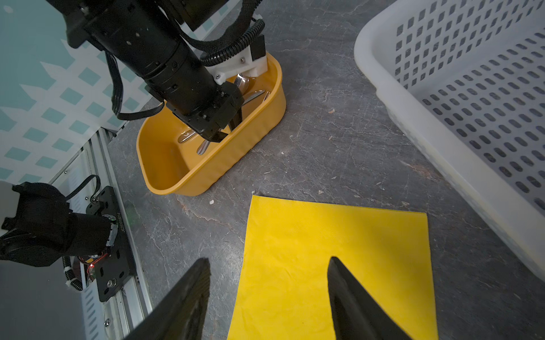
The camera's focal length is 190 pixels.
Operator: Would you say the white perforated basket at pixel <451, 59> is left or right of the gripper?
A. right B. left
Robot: A.
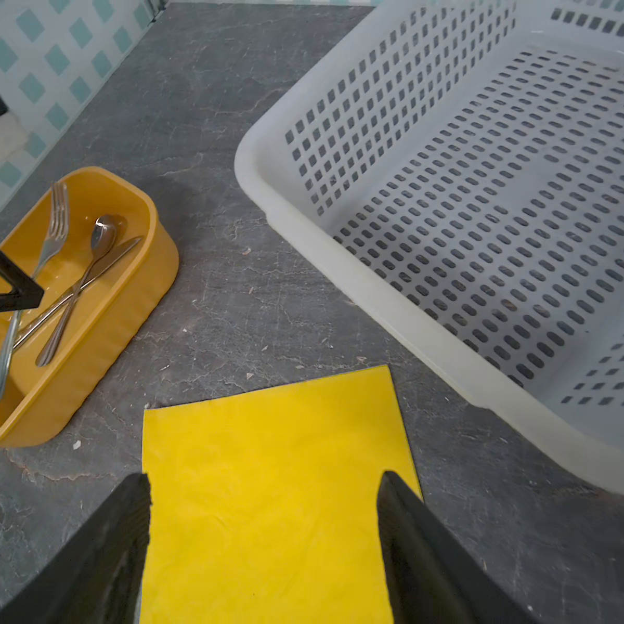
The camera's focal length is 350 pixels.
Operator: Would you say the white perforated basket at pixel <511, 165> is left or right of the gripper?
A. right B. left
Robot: A.
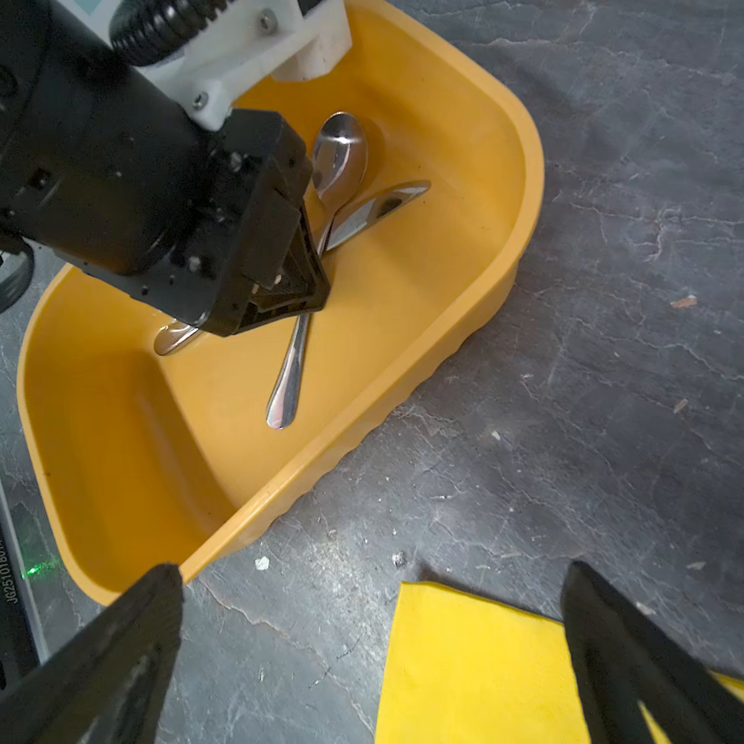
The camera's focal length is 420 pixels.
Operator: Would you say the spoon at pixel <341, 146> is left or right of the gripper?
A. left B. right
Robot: A.
